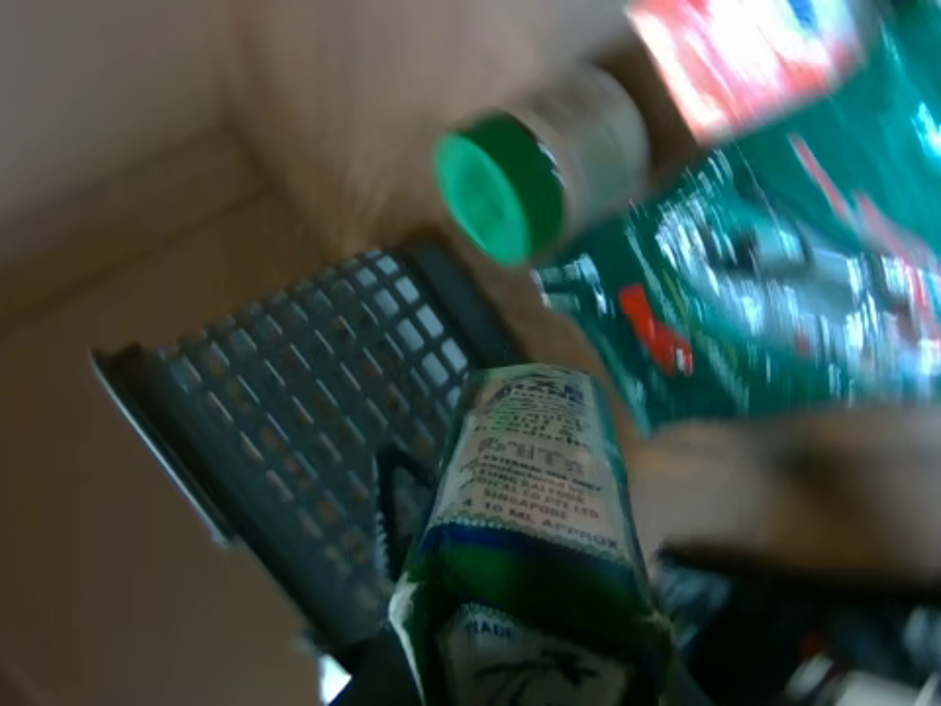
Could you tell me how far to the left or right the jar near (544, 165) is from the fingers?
0.6cm right

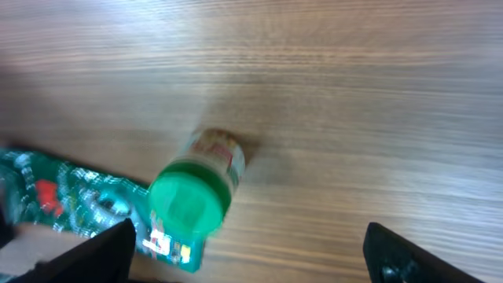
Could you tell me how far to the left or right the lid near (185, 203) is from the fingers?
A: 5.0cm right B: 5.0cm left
B: 5.0cm left

